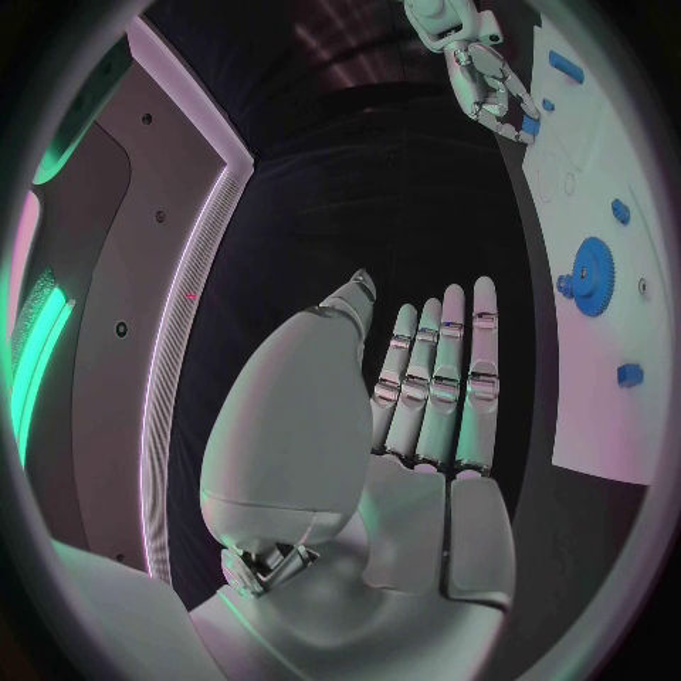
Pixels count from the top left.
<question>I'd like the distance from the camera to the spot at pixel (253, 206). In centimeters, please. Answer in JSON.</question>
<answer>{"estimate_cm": 108.0}</answer>
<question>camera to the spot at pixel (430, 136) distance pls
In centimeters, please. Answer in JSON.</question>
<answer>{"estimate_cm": 69.4}</answer>
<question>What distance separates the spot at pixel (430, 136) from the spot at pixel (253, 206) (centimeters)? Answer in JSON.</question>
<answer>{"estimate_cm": 110.5}</answer>
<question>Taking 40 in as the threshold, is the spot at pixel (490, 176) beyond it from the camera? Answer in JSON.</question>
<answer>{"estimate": false}</answer>
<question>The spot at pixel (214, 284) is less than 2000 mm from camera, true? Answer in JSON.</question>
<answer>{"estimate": true}</answer>
